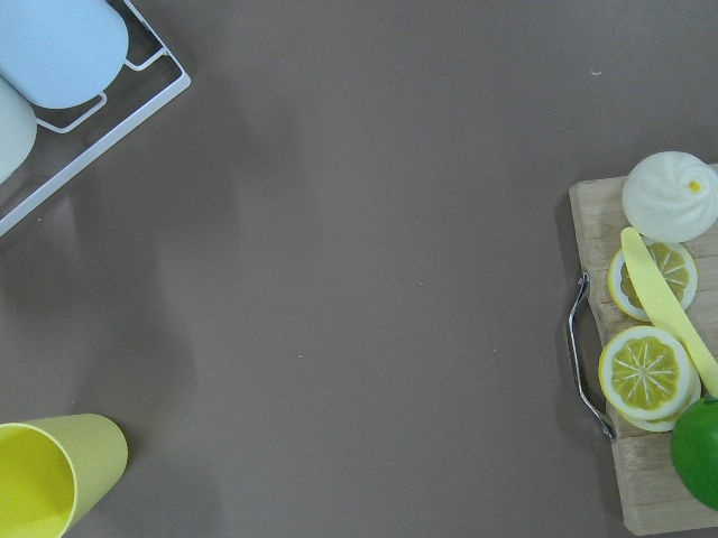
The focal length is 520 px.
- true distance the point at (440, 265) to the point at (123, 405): 247 mm
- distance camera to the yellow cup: 354 mm
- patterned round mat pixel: No patterned round mat in this image
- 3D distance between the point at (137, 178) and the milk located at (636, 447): No milk in view
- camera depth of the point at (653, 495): 337 mm
